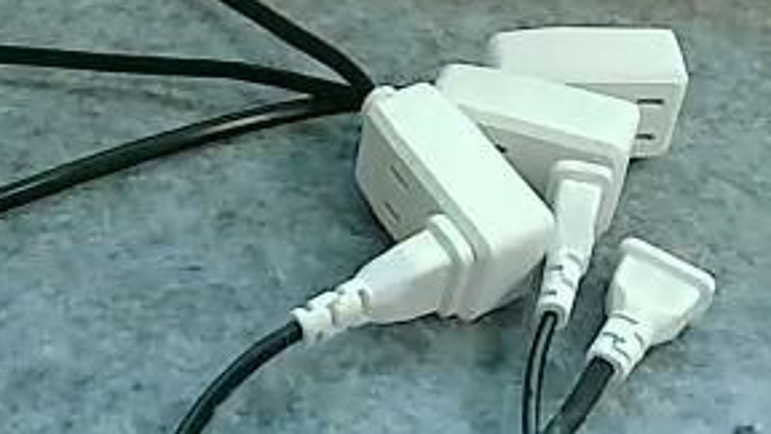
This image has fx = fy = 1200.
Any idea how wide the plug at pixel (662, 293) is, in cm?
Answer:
2 cm
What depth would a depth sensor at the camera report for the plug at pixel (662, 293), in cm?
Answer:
26 cm
